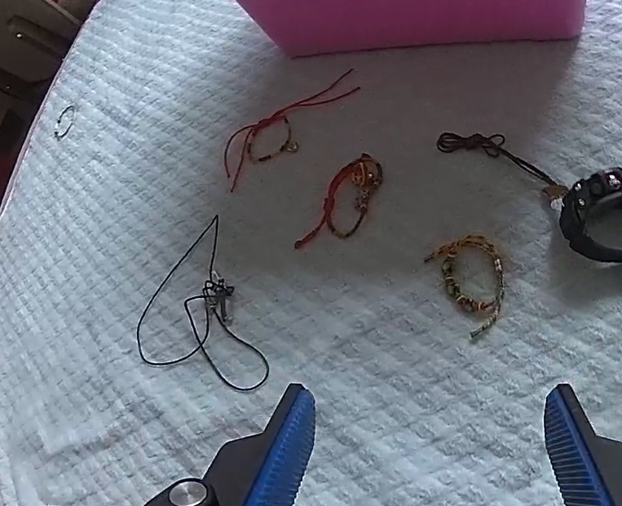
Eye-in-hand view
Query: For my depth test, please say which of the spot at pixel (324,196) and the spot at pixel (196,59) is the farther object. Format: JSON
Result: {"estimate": "spot at pixel (196,59)"}
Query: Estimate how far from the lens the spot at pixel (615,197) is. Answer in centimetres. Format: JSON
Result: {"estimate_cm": 28.9}
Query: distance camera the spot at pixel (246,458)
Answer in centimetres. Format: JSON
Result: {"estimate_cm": 8.9}
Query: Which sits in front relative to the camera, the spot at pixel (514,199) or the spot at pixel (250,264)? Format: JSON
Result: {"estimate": "spot at pixel (514,199)"}
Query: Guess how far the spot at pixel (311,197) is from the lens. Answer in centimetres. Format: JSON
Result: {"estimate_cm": 43.5}
